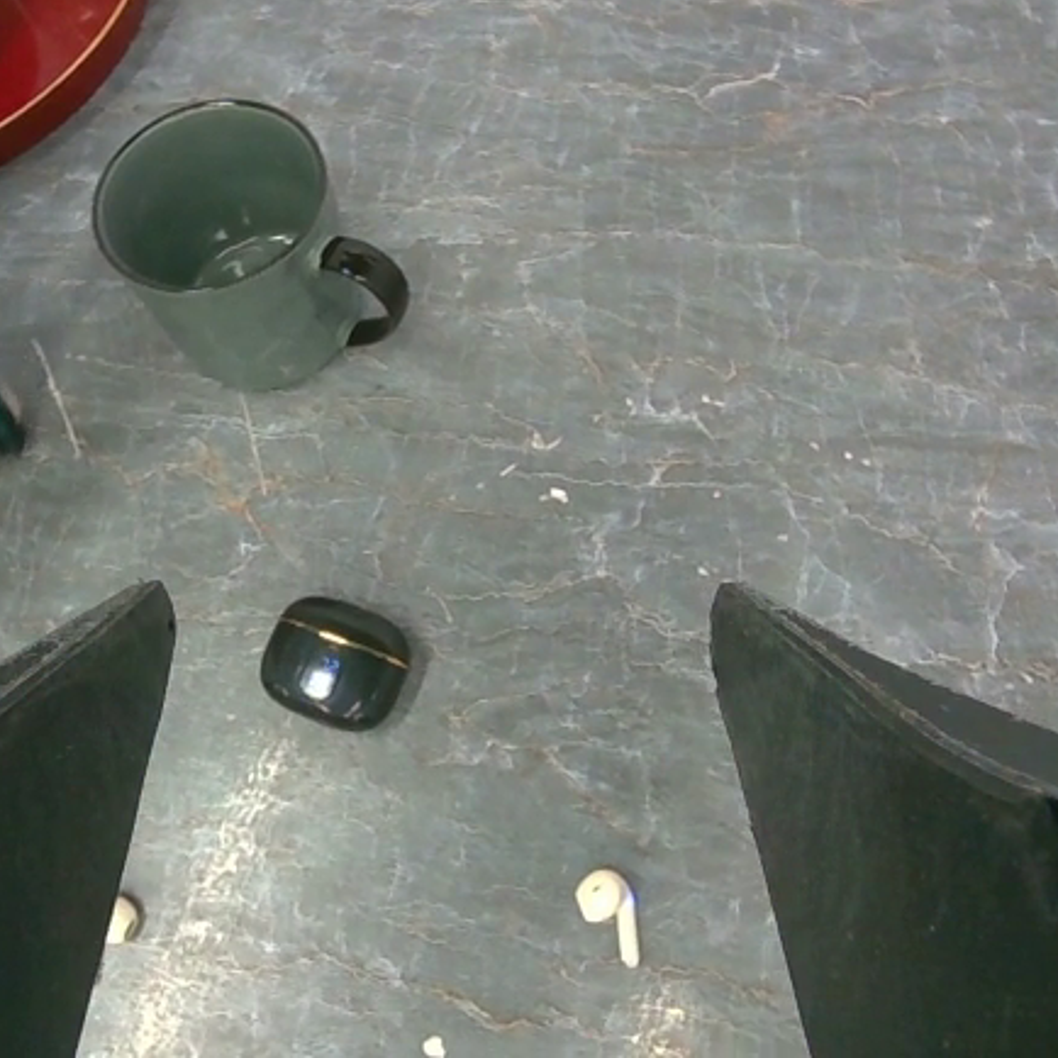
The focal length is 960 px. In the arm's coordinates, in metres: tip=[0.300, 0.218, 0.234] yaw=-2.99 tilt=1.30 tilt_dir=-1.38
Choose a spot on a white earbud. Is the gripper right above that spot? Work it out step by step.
White earbud: pixel (605, 898)
Where the gripper would land: (511, 780)
Gap right in the image ≈ 0.031 m
Gap up in the image ≈ -0.040 m
Image right, in the arm's axes = (cos(yaw), sin(yaw)) = (cos(-2.99), sin(-2.99)) = (-0.989, -0.151)
Image up, in the arm's axes = (-sin(yaw), cos(yaw)) = (0.151, -0.989)
Move = gap right * image right + gap up * image up = 0.031 * (-0.989, -0.151) + (-0.040) * (0.151, -0.989) = (-0.037, 0.035) m
New position = tip + move = (0.300, 0.218) + (-0.037, 0.035) = (0.263, 0.253) m
Length of the move = sqrt((-0.037)^2 + 0.035^2) = 0.051 m
Lined up (within 0.02 m)? 0.051 >= 0.02, so no
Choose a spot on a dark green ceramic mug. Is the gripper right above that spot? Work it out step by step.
Dark green ceramic mug: pixel (215, 205)
Where the gripper would land: (511, 780)
Gap right in the image ≈ -0.117 m
Gap up in the image ≈ 0.230 m
Image right, in the arm's axes = (cos(yaw), sin(yaw)) = (cos(-2.99), sin(-2.99)) = (-0.989, -0.151)
Image up, in the arm's axes = (-sin(yaw), cos(yaw)) = (0.151, -0.989)
Move = gap right * image right + gap up * image up = -0.117 * (-0.989, -0.151) + 0.230 * (0.151, -0.989) = (0.150, -0.210) m
New position = tip + move = (0.300, 0.218) + (0.150, -0.210) = (0.450, 0.008) m
Length of the move = sqrt(0.150^2 + (-0.210)^2) = 0.258 m
Lined up (within 0.02 m)? 0.258 >= 0.02, so no
